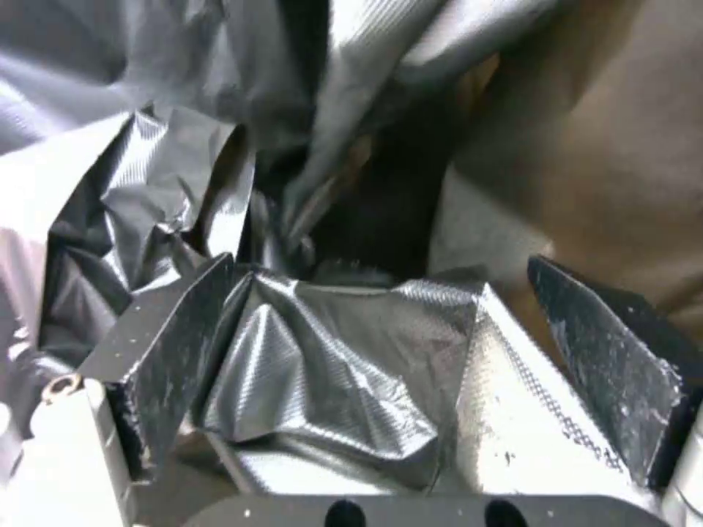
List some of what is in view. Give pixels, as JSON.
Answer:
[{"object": "trash bag", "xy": [329, 365]}]

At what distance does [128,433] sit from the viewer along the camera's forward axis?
72 mm

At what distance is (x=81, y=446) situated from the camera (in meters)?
0.063
